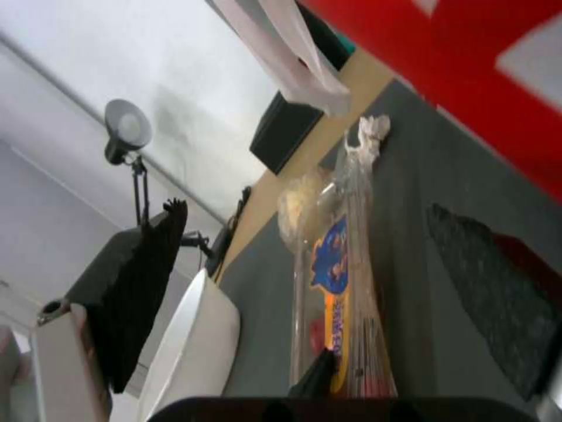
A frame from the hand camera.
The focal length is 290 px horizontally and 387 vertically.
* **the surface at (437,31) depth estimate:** 0.09 m
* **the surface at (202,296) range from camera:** 0.48 m
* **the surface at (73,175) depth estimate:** 1.23 m
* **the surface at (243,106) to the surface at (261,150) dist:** 0.17 m
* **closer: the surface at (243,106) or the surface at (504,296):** The surface at (504,296)
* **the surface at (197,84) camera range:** 0.87 m
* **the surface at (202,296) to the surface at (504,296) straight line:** 0.45 m
